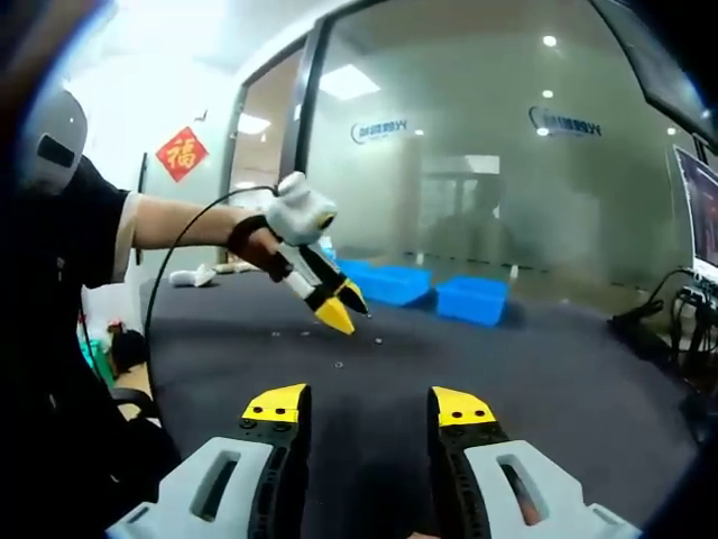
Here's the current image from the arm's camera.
From where the picture was taken, the blue bins at x=471, y=300 is about 36.5 cm away.
Pixel x=422, y=298 is at a depth of 52.2 cm.
From the viewpoint of this photo, pixel x=201, y=111 is 114.4 cm away.
